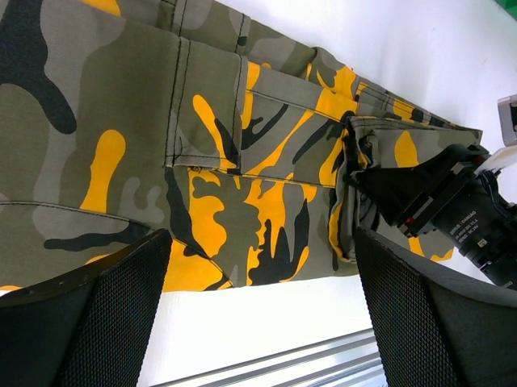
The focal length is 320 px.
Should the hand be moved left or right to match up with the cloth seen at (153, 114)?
Left
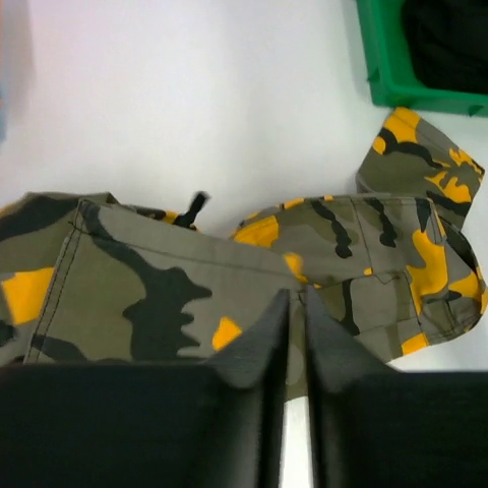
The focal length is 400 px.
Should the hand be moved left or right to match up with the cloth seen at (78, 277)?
Left
